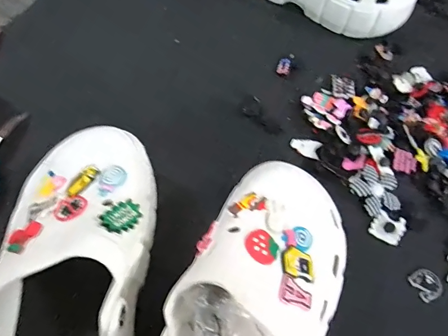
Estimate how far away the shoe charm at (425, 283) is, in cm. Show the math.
Edge pixels: (415, 270), (437, 299)
Real size ≈ 3.3 cm
Size in the image = √((437 - 415)² + (299 - 270)²) = 36 px
Focal length ≈ 380 px
Distance = focal length × real size / size in the image = 380 × 3.3 / 36 = 34.8 cm
